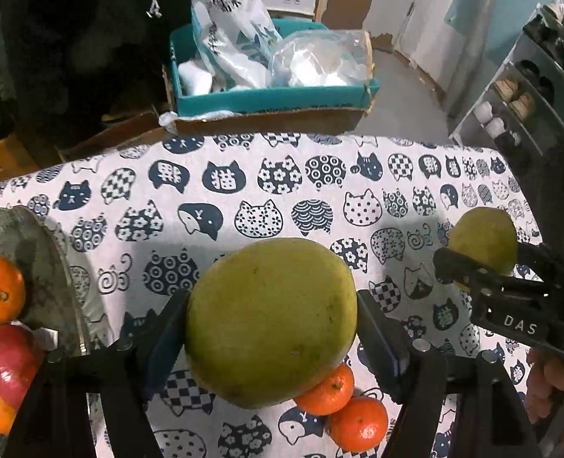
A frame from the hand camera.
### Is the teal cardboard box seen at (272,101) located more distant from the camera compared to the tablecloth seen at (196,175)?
Yep.

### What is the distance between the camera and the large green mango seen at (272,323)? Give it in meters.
About 0.077 meters.

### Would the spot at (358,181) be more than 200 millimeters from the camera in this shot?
Yep.

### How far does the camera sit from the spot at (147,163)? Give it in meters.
About 0.203 meters.

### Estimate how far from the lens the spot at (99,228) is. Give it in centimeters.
About 17.5 centimeters.

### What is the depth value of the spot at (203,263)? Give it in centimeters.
About 18.4 centimeters.

